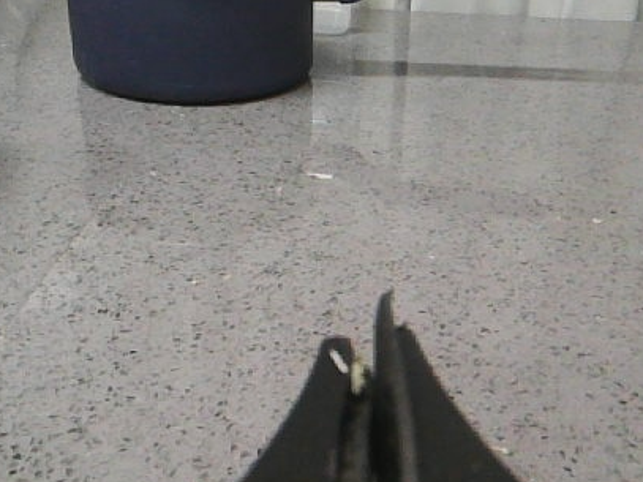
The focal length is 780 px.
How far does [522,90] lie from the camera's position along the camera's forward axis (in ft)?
1.703

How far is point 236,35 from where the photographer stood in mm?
455

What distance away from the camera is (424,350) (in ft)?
0.877

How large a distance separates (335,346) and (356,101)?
0.394m

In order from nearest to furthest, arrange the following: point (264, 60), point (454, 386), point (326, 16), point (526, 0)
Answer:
point (454, 386), point (264, 60), point (326, 16), point (526, 0)

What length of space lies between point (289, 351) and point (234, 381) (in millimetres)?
23

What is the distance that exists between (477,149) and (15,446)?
0.930ft

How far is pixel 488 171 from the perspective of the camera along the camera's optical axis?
1.313 ft

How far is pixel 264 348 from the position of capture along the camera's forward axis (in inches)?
10.51

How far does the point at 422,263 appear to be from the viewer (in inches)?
12.49

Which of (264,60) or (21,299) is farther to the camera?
(264,60)

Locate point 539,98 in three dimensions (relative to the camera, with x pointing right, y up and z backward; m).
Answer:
(0.145, 0.094, -0.507)

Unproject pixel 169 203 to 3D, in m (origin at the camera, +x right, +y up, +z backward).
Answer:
(-0.069, 0.018, -0.359)

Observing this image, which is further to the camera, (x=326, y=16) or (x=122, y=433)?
(x=326, y=16)

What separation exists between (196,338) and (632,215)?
212mm

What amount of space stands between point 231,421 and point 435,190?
0.180 meters

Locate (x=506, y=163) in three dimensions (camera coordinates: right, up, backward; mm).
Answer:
(99, 41, -409)

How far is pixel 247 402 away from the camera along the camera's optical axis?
0.799ft

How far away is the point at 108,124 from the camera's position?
443mm

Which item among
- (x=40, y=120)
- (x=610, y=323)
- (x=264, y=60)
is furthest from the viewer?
(x=264, y=60)

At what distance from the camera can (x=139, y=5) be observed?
1.446 ft

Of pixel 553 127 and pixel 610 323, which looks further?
pixel 553 127

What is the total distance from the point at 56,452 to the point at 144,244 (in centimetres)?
11.5
